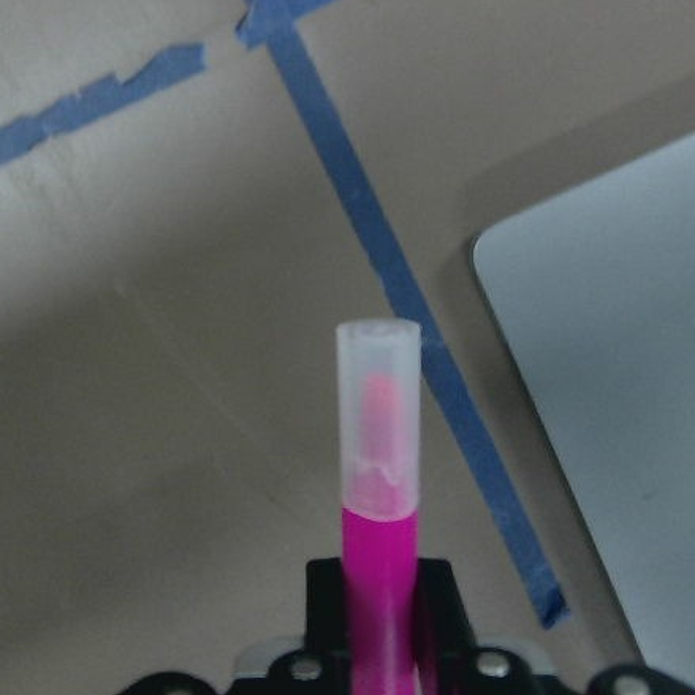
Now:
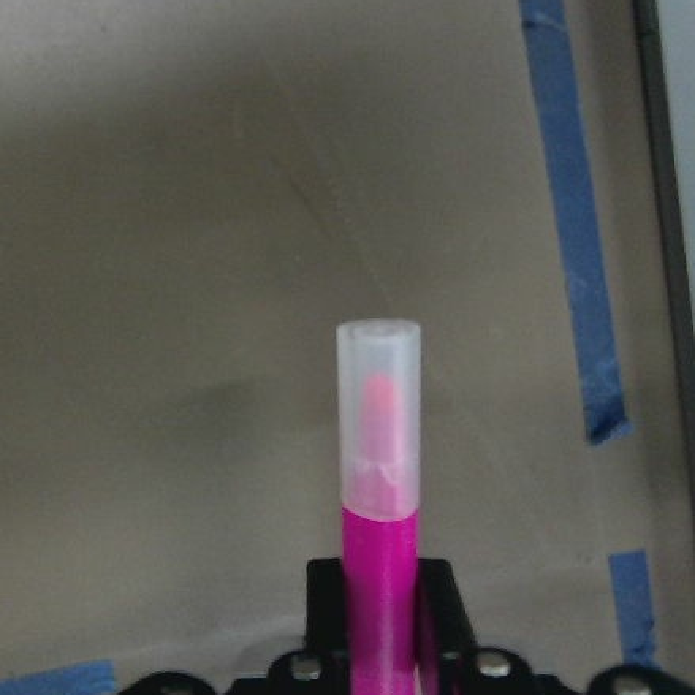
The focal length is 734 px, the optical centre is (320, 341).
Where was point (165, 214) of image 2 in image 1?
[181, 536]
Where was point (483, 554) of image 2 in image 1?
out of view
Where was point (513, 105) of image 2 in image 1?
[419, 401]
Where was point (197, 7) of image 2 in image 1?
[171, 389]
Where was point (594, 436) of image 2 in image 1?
[545, 621]
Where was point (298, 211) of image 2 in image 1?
[278, 511]
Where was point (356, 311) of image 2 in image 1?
hidden
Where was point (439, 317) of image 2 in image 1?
hidden
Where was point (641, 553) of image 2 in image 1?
out of view
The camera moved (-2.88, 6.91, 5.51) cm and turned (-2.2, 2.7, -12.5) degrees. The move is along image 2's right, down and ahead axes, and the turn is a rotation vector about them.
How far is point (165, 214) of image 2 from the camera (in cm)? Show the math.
In image 1: (181, 536)
Lens distortion: small
Without the rotation = (181, 536) rotated by (2.2, -2.7, 12.5) degrees = (110, 470)
Shift in y = 470 - 214 = 256 px
Pixels from centre = 470 - 341 = 129 px
Depth = (focal length * move down - pixels from centre * move ahead) / shift = (734 * 6.91 - 129 * 5.51) / 256 = (5071.94 - 710.79) / 256 = 4361.15 / 256 = 17.0 cm
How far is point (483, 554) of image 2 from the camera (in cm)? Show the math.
In image 1: out of view, so can't triangulate
Estimated depth ≈ 19.1 cm
